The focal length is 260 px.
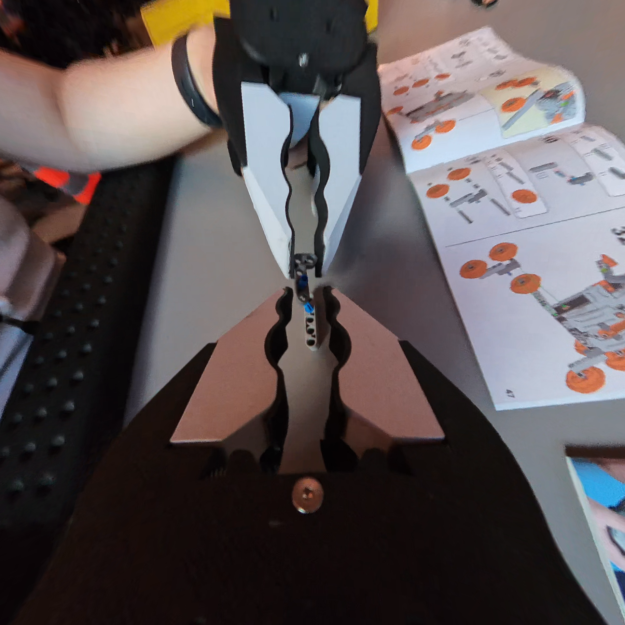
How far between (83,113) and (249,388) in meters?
0.364

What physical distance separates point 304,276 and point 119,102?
0.281 m

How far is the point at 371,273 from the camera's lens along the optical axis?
18.6 centimetres

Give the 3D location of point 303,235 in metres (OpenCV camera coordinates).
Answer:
(-0.008, -0.064, 0.220)

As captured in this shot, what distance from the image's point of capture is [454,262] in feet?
0.561

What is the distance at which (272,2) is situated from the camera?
13.1 cm

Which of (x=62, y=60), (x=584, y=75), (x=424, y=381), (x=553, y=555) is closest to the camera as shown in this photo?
(x=553, y=555)

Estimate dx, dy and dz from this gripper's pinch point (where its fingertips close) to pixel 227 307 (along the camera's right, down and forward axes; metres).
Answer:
(-0.066, 0.009, 0.055)

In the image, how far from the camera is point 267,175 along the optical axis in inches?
5.62

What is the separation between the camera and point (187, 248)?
0.254m

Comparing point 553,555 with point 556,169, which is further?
point 556,169

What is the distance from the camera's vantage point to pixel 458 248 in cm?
17.4

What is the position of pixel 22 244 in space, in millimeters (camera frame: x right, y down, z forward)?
(-324, -75, 293)

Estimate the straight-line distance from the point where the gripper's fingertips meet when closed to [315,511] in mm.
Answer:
116

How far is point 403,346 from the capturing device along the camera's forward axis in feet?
0.304

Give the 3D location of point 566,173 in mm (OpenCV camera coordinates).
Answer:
(167, -92, 172)

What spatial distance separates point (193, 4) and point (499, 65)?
1.113 feet

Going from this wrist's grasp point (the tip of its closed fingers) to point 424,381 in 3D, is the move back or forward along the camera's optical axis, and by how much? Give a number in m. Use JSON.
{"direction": "back", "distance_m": 0.074}

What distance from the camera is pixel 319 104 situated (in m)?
0.163

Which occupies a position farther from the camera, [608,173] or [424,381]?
[608,173]

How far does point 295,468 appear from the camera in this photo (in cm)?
14.6

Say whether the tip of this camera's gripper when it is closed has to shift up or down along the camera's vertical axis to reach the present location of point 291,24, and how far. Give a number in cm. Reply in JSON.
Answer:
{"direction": "up", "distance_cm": 13.4}

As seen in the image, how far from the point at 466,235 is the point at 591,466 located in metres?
0.135

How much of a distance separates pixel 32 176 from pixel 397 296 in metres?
3.391

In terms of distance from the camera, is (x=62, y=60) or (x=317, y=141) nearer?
(x=317, y=141)

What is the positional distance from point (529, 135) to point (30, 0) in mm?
3435

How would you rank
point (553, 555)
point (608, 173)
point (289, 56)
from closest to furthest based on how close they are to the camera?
1. point (553, 555)
2. point (289, 56)
3. point (608, 173)
